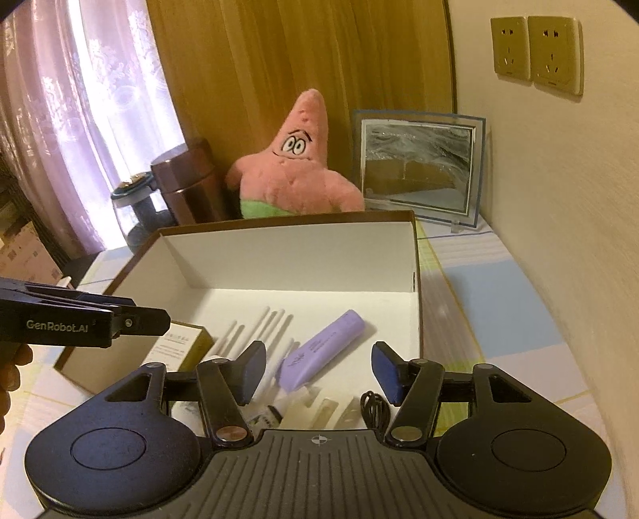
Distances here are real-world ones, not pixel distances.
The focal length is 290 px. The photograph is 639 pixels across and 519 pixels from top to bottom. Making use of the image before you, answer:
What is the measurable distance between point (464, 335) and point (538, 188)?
8.09 inches

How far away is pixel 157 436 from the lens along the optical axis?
51 mm

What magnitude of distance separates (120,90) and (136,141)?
0.295 m

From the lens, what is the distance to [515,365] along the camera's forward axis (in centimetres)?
25.6

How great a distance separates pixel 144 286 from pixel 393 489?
0.397 metres

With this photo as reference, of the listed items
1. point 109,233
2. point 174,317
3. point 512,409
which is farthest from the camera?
point 109,233

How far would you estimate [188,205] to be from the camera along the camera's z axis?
0.448 m

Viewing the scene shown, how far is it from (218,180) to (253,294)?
207 millimetres

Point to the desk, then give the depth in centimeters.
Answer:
(499, 288), 33.6 centimeters

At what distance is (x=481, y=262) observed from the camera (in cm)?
37.6

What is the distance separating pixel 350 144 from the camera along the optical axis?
1.616 feet

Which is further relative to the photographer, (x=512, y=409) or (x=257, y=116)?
(x=257, y=116)

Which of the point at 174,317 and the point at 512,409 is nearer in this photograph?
the point at 512,409

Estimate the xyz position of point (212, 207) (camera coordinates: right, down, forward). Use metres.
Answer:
(-0.174, -0.118, 0.466)

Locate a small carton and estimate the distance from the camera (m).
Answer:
[181, 345], 0.315 m

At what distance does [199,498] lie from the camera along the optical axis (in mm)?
37

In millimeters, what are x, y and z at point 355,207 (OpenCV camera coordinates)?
(57, -105, 436)

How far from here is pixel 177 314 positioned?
407 mm

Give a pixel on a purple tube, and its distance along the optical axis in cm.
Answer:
(323, 343), 30.3 cm

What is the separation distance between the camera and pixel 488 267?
1.200ft
